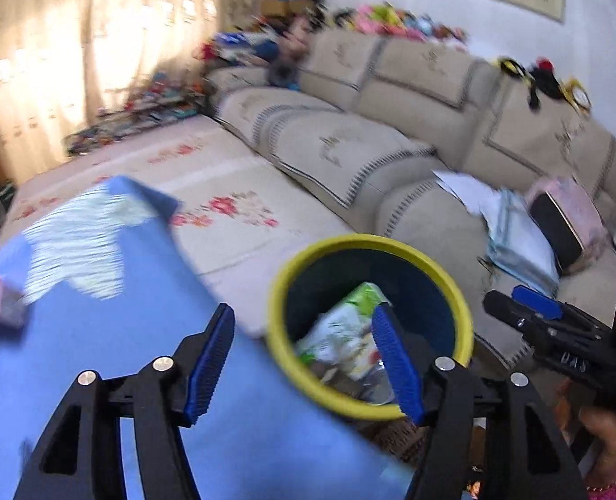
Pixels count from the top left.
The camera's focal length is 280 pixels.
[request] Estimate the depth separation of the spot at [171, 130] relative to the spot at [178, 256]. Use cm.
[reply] 155.1 cm
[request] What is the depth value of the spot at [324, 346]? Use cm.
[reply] 33.1 cm
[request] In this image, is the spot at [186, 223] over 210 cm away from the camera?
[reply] No
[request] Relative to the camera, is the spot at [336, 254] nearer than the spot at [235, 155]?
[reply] Yes
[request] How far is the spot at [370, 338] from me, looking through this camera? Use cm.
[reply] 34.5 cm
